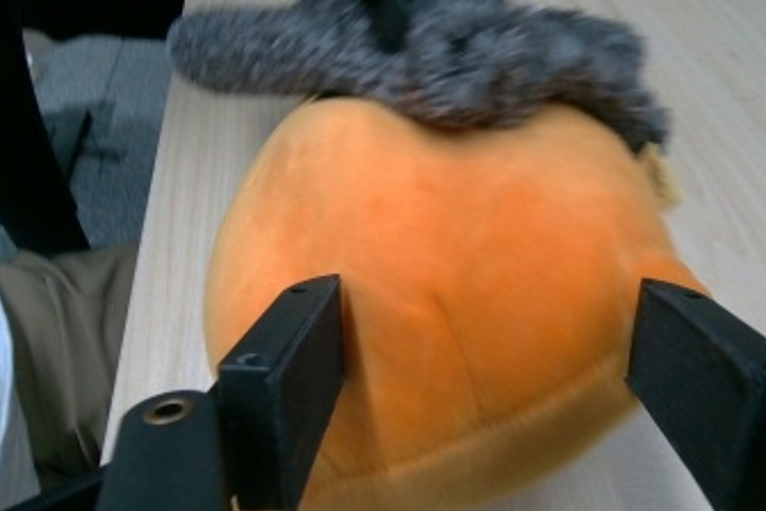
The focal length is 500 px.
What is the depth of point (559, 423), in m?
0.096
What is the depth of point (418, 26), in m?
0.106
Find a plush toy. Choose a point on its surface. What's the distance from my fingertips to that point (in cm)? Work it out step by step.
Where the fingertips would meet: pixel (479, 302), depth: about 11.2 cm
Plush toy: pixel (447, 185), depth: about 9.9 cm
Ahead = object depth - fingertip depth = 9.9 - 11.2 = -1.3 cm
Right of the fingertips: about -0.7 cm
Down from the fingertips: about -2.4 cm
Distance = sqrt(ahead^2 + right^2 + down^2) = sqrt((-1.3)^2 + (-0.7)^2 + (-2.4)^2) = 2.8 cm
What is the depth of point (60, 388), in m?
0.261
